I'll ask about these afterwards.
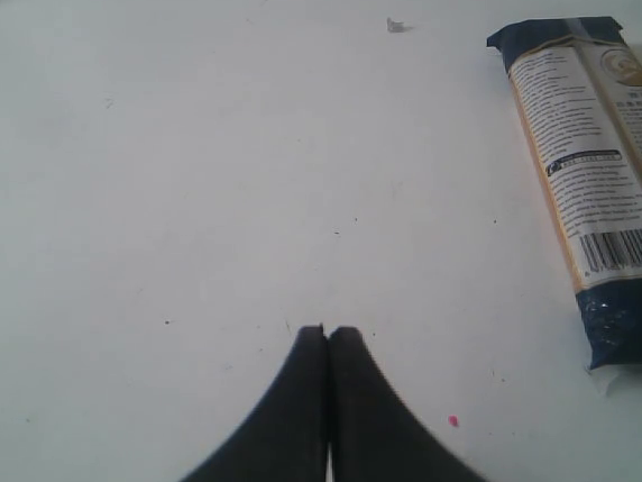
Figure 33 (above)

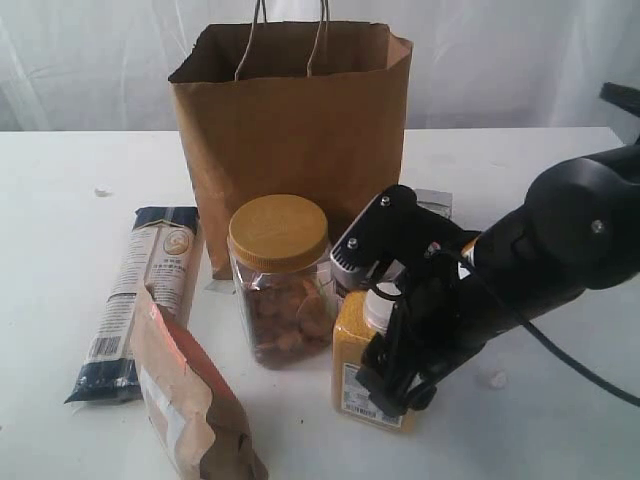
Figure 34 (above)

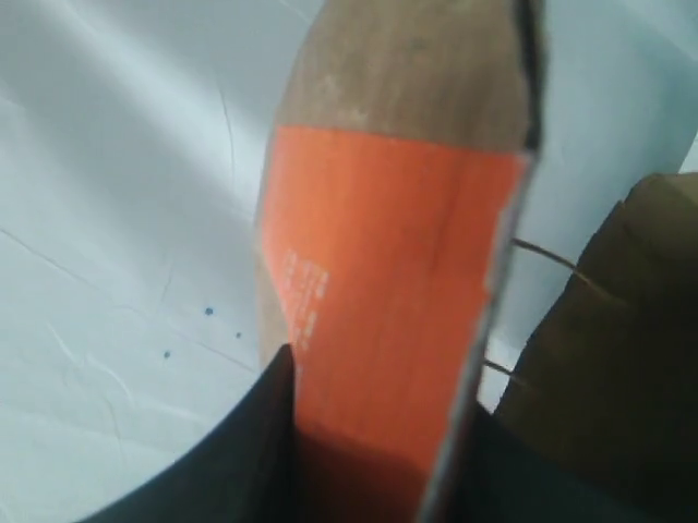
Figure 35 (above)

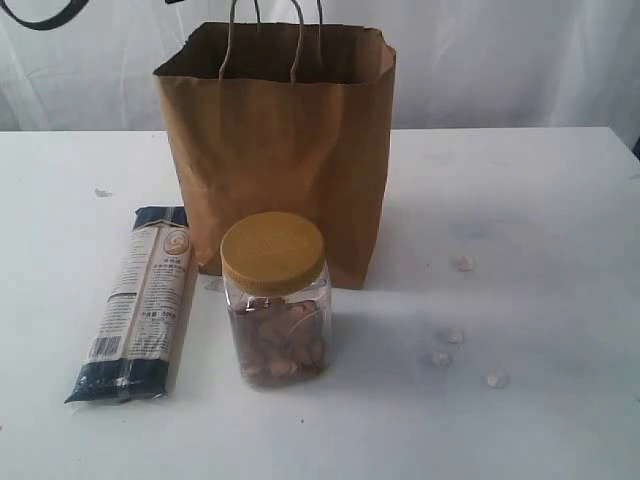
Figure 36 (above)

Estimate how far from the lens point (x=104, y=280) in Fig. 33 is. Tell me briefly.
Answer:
Depth: 33.2 cm.
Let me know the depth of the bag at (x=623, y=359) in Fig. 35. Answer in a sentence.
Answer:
The camera is 32.6 cm from the bag at (x=623, y=359) in Fig. 35.
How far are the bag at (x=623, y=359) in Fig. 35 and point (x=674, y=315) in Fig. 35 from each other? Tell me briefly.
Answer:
4.1 cm or so.
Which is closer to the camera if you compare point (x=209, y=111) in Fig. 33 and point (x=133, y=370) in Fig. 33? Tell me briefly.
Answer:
Looks like point (x=133, y=370) in Fig. 33.
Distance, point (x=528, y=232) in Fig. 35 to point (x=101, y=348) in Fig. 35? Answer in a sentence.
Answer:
It's about 50.1 cm.
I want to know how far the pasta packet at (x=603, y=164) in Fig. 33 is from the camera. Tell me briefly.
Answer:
Approximately 31.9 cm.
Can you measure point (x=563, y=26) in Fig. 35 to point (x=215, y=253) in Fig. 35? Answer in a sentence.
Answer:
It's about 45.8 cm.
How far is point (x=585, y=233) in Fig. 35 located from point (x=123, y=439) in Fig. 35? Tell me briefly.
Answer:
Estimated: 59.5 cm.
